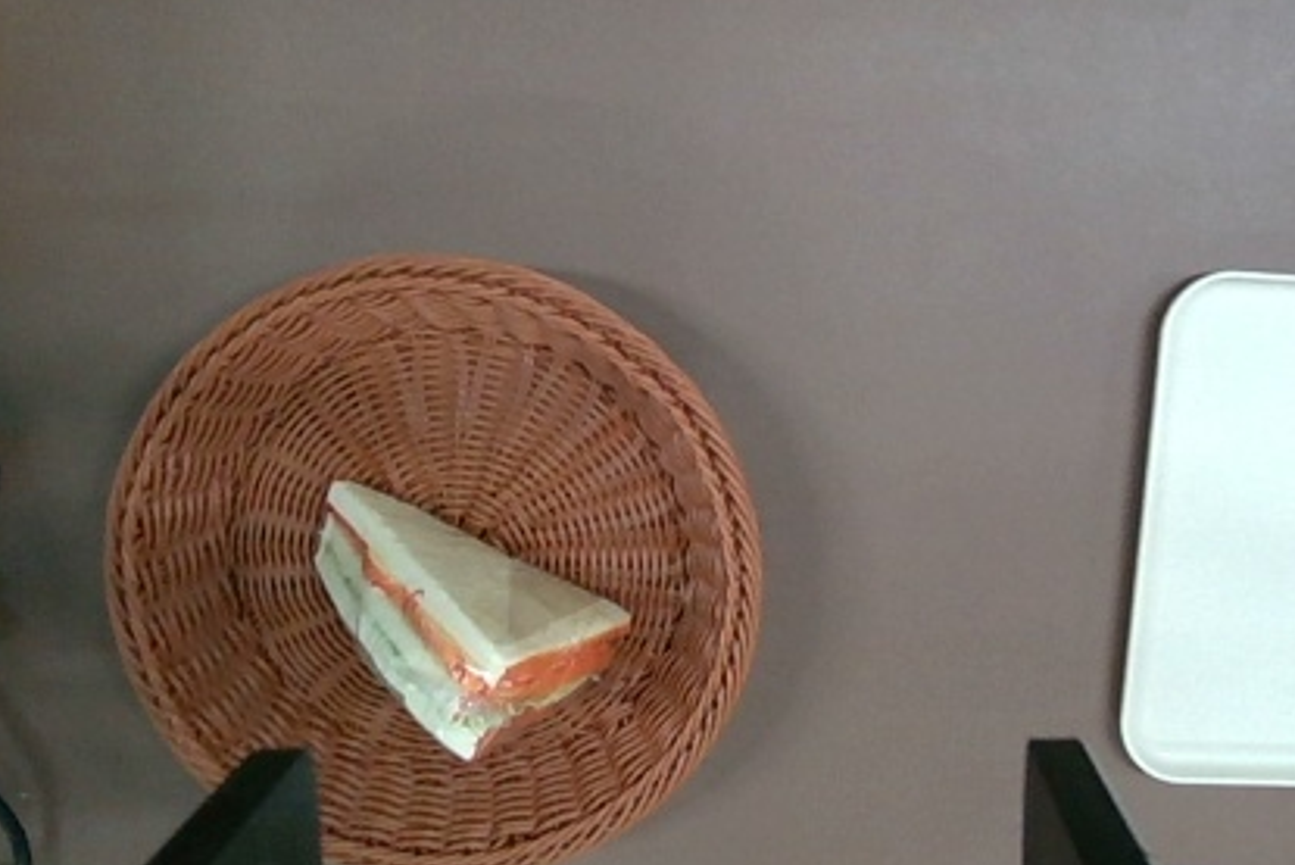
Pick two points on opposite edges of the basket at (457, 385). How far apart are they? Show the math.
True size ~ 29.0 cm
Edge pixels: (157, 393), (716, 735)
Size in pixels = sqrt((716 - 157)**2 + (735 - 393)**2) = 655 px
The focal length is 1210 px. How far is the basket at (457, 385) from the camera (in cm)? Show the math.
Depth = focal length * true size / size in pixels = 1210 * 29.0 / 655 = 53.6 cm
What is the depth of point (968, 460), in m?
0.604
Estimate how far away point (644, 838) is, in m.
0.627
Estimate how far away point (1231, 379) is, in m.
0.601
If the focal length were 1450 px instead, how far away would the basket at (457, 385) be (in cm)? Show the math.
Depth = focal length * true size / size in pixels = 1450 * 29.0 / 655 = 64.2 cm
